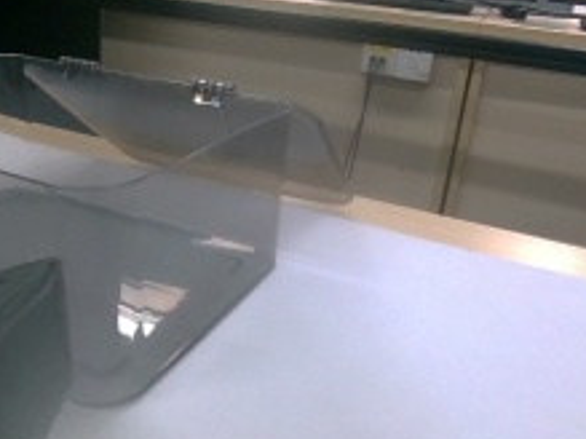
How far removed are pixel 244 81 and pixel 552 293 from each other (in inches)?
54.01

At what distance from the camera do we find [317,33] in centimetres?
114.3

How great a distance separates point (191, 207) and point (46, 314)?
15.9 centimetres

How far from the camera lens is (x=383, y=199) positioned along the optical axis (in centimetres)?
160.1

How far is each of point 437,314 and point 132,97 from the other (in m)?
0.234

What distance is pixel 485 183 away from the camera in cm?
150.4

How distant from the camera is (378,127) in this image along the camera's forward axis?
1522mm

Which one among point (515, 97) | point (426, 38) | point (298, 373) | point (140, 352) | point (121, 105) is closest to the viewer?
point (140, 352)

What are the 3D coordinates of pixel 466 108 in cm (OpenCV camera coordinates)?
(42.8, -27.3, 144.6)

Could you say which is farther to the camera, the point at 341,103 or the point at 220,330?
the point at 341,103

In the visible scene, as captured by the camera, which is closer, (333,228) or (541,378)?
(541,378)

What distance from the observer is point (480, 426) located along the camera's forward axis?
0.794 ft

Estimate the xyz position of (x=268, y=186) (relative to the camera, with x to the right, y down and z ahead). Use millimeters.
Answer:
(-13, -18, 311)

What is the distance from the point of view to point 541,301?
341mm

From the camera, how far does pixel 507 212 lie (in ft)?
4.953

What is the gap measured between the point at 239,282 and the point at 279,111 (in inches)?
3.99

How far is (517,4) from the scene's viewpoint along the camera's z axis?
5.297 feet

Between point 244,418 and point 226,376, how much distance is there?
0.091 feet

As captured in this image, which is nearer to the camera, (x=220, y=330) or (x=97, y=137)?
(x=220, y=330)

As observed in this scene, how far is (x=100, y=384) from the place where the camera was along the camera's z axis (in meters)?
0.232

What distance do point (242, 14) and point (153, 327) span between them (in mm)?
1068

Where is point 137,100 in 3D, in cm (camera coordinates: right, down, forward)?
(-10.1, -7.7, 37.8)

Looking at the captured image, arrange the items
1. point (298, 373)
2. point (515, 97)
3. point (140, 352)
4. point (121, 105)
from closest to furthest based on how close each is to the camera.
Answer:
point (140, 352) → point (298, 373) → point (121, 105) → point (515, 97)
